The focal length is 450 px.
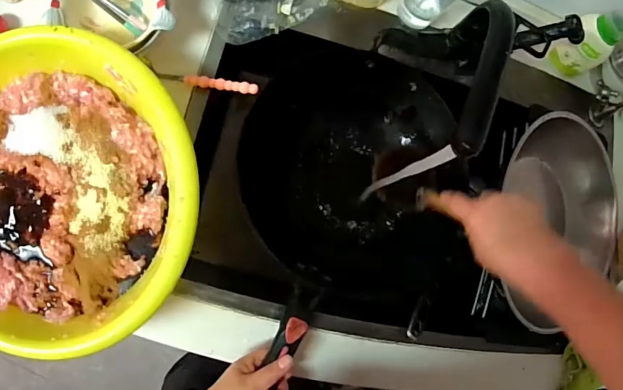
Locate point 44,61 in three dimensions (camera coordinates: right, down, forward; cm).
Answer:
(-30.9, -14.5, 43.3)

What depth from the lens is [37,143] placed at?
428 millimetres

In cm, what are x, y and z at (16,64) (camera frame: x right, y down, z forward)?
(-33.8, -13.9, 41.6)

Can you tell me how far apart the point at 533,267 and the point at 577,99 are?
474 mm

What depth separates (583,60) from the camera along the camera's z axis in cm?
61.3

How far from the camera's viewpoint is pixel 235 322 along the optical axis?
53.9cm

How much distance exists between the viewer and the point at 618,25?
514 mm

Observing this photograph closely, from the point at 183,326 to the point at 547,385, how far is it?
0.576m

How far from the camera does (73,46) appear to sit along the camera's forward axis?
0.404m

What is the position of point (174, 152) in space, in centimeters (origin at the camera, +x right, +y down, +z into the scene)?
(-13.2, -4.0, 41.6)

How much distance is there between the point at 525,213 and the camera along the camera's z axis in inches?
15.58

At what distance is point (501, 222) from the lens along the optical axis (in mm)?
407

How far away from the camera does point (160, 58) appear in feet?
1.910

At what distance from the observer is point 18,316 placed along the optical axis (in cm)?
39.2
